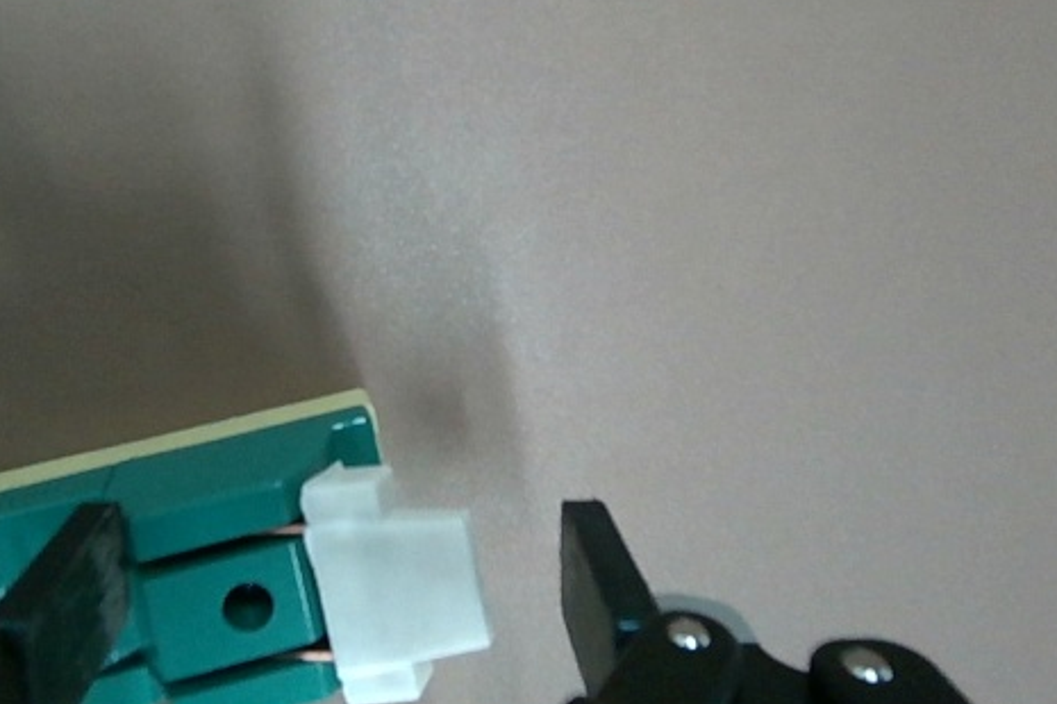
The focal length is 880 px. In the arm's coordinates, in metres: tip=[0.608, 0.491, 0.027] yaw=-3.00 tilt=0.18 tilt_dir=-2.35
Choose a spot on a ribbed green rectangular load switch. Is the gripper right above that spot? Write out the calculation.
Ribbed green rectangular load switch: at (223, 598)
Spot straight below the gripper: (340, 547)
Gap right in the image ≈ -0.021 m
Gap up in the image ≈ -0.004 m
Image right, in the arm's axes = (cos(yaw), sin(yaw)) = (cos(-3.00), sin(-3.00)) = (-0.990, -0.141)
Image up, in the arm's axes = (-sin(yaw), cos(yaw)) = (0.141, -0.990)
Move = gap right × image right + gap up × image up = -0.021 × (-0.990, -0.141) + (-0.004) × (0.141, -0.990) = (0.020, 0.007) m
New position = tip + move = (0.608, 0.491) + (0.020, 0.007) = (0.628, 0.498) m
Distance to move = √(0.020² + 0.007²) = 0.021 m
Lined up (within 0.02 m)? 0.021 ≥ 0.02, so no
